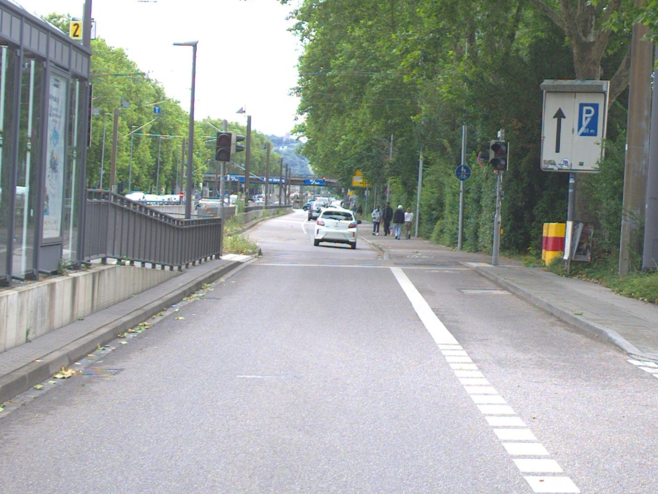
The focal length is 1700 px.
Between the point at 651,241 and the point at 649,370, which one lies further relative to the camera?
the point at 651,241

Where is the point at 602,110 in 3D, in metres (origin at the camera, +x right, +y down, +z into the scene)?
(6.02, -2.99, 37.26)

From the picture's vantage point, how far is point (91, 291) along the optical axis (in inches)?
749

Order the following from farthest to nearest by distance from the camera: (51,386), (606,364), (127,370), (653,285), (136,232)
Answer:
(653,285) → (136,232) → (606,364) → (127,370) → (51,386)

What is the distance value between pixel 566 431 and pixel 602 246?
1029 inches

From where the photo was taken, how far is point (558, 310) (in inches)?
1001

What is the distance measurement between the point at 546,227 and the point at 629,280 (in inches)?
649

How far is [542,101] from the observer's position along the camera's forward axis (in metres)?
46.0

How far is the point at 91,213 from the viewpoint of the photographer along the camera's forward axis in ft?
66.2

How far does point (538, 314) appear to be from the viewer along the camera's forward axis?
80.0 feet

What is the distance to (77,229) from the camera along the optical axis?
1890cm

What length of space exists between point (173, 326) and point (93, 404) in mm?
7667

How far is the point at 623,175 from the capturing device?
35550 mm

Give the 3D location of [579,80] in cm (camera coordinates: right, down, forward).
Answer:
(681, -449, 4609)

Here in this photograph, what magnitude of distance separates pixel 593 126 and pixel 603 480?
93.1 feet

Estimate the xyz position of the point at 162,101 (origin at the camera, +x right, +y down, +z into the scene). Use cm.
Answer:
(-725, -630, 7430)

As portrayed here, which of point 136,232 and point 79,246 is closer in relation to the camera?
point 79,246

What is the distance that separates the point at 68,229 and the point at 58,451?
8089mm

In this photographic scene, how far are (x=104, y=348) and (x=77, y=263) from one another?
1963 mm

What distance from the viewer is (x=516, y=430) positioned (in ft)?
38.2

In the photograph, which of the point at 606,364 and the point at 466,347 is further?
the point at 466,347

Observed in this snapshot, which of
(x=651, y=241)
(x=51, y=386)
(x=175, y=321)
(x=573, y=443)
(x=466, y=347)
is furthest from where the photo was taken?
(x=651, y=241)

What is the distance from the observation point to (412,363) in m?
16.6
